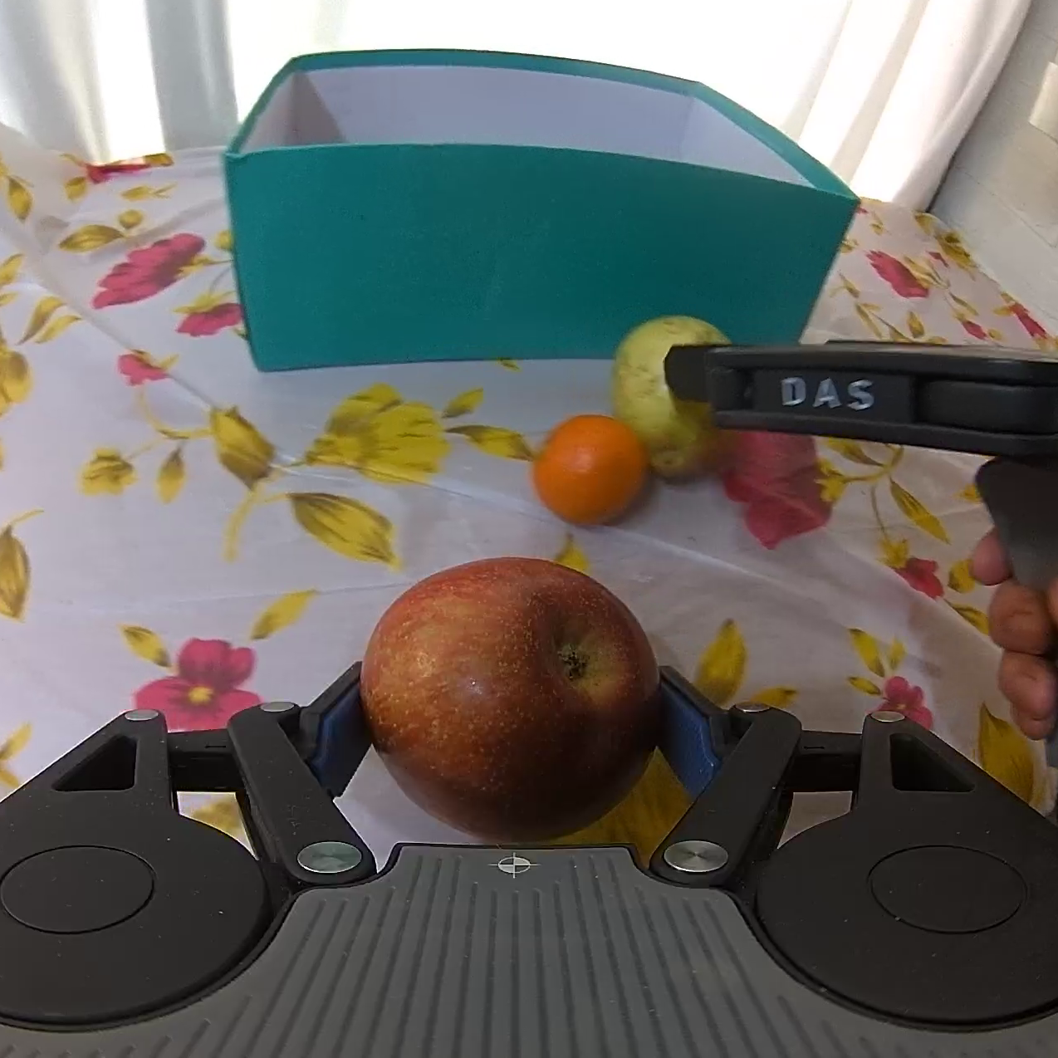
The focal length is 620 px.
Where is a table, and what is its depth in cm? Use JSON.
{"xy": [95, 494], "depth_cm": 21.5}
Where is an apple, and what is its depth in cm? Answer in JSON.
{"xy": [511, 697], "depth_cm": 10.1}
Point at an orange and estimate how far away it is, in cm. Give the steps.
Position in the image: (590, 469)
Edges: (557, 516), (625, 423)
Size in the image = √((625 - 557)² + (516 - 423)²) = 115 px
Actual size ≈ 4.1 cm
Depth = focal length · actual size / size in the image = 620 · 4.1 / 115 = 22.1 cm
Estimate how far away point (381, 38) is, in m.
0.371
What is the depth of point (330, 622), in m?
0.200
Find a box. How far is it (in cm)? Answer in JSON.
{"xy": [536, 266], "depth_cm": 24.6}
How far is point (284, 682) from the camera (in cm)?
18.6
